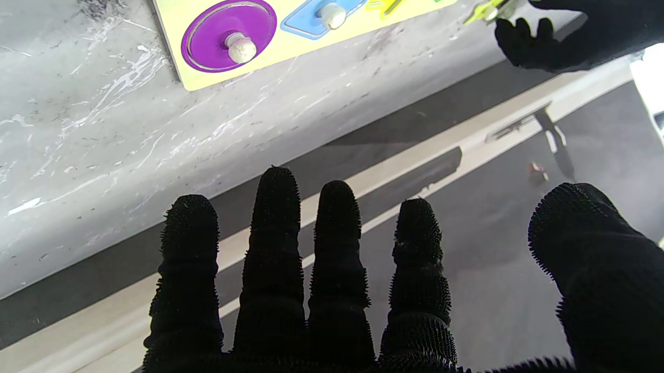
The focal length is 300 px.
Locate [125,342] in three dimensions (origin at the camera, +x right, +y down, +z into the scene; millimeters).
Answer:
(-267, 202, 380)

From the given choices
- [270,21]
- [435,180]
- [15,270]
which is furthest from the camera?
[435,180]

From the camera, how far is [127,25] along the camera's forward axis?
0.376 ft

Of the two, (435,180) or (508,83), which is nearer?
(435,180)

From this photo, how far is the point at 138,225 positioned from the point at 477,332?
24.54 inches

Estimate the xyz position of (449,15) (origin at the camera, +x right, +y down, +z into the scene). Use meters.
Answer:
(0.111, -0.160, 0.277)

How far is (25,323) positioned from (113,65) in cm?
42.2

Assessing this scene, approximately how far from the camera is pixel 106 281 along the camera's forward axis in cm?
39.3

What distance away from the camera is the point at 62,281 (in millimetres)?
376

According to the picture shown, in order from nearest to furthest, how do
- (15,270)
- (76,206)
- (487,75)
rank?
1. (76,206)
2. (15,270)
3. (487,75)

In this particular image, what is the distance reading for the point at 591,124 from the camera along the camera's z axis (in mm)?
760

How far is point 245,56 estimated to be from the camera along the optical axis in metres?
0.146

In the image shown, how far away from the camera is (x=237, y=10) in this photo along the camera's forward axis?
131mm

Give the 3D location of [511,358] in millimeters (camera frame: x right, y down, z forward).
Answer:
(368, 351, 599)

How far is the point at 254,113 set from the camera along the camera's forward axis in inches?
9.99

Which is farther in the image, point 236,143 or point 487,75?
point 487,75

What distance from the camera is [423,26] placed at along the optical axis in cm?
26.7

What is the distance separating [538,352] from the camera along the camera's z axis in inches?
24.37

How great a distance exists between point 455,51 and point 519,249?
466 mm

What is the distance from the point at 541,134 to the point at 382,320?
0.572 m

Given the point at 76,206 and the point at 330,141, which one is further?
the point at 330,141

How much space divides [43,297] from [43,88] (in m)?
0.389

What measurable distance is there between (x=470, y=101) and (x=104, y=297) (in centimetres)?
73.3
